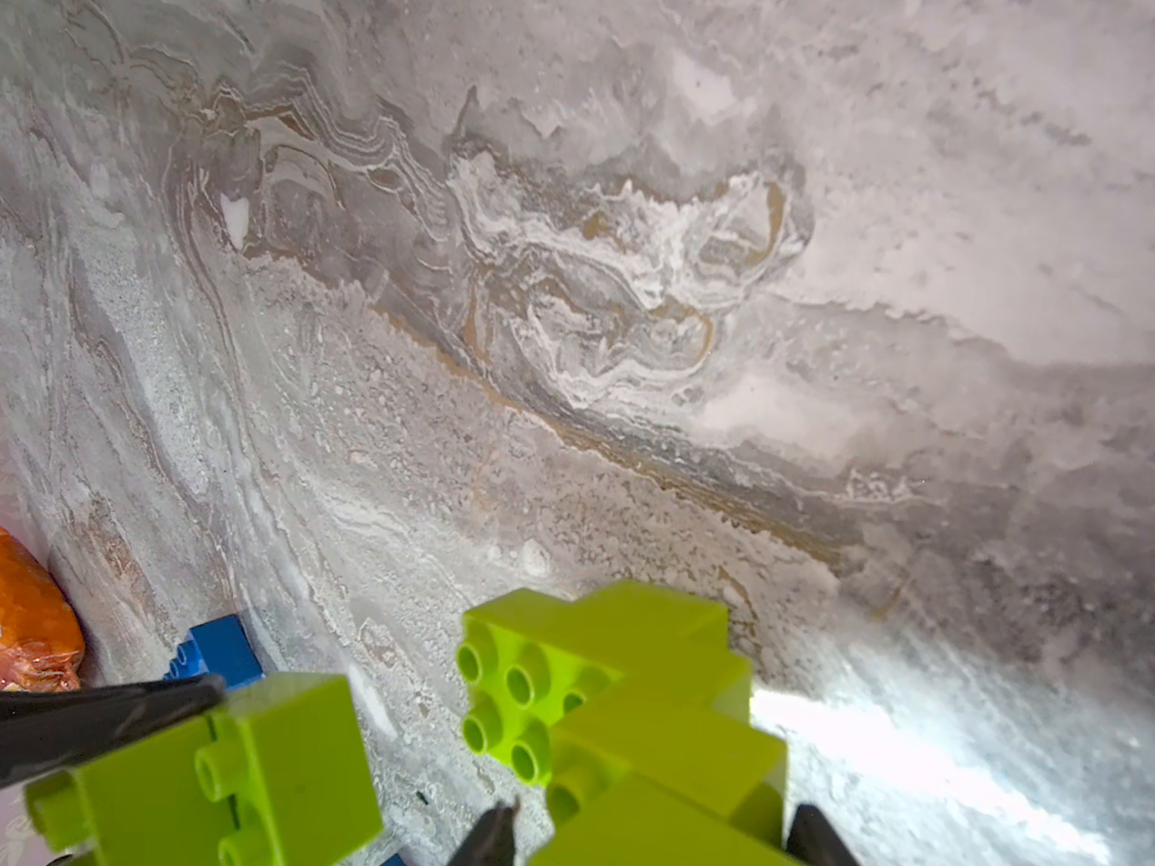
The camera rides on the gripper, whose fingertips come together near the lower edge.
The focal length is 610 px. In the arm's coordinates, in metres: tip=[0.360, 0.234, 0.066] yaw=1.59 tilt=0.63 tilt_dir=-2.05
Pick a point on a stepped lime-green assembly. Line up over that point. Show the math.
Stepped lime-green assembly: pixel (665, 743)
Going straight down, the gripper lands at: (775, 691)
Gap right in the image ≈ 0.002 m
Gap up in the image ≈ 0.015 m (as if seen from straight overhead; perspective puts the point's pixel below the landing spot)
Image right, in the arm's axes = (cos(yaw), sin(yaw)) = (cos(1.59), sin(1.59)) = (-0.019, 1.000)
Image up, in the arm's axes = (-sin(yaw), cos(yaw)) = (-1.000, -0.019)
Move = gap right × image right + gap up × image up = 0.002 × (-0.019, 1.000) + 0.015 × (-1.000, -0.019) = (-0.015, 0.002) m
Goal = tip + move = (0.360, 0.234) + (-0.015, 0.002) = (0.345, 0.236) m
Length of the move = √((-0.015)² + 0.002²) = 0.015 m
Lined up already (within 0.02 m)? 0.015 < 0.02, so yes
